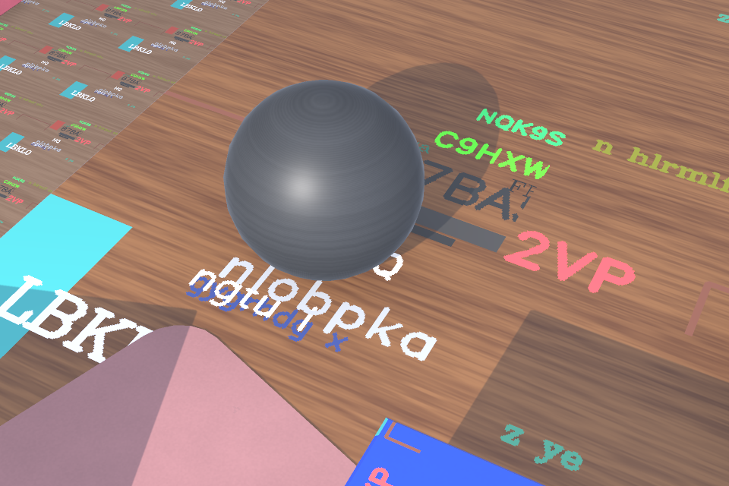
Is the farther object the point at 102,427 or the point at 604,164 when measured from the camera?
the point at 604,164

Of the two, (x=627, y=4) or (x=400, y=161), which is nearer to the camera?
(x=400, y=161)

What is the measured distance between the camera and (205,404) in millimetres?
266

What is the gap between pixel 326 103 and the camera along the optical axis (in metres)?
0.267

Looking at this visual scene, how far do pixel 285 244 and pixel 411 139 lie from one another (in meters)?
0.046

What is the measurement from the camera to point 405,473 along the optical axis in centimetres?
18.9

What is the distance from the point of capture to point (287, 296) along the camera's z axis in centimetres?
29.5

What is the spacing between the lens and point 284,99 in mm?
272

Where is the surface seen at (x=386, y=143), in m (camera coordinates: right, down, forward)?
(0.006, -0.026, 0.267)

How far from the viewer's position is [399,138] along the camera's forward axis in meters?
0.272

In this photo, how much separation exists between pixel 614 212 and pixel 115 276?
0.511 feet

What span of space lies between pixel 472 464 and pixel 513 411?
79mm

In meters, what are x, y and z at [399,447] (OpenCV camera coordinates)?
(0.007, 0.039, 0.193)

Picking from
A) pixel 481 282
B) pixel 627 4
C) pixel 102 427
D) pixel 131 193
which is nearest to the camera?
pixel 102 427

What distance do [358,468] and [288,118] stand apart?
108mm

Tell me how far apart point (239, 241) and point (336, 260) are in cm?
5.1

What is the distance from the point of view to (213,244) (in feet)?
1.015

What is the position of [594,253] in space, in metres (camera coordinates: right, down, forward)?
(0.070, 0.003, 0.309)

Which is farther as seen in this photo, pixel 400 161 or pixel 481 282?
pixel 481 282

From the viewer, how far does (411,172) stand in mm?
273

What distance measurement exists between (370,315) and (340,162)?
52 mm

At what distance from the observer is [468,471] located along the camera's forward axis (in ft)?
0.623

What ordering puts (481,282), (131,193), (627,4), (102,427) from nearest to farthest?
(102,427) < (481,282) < (131,193) < (627,4)
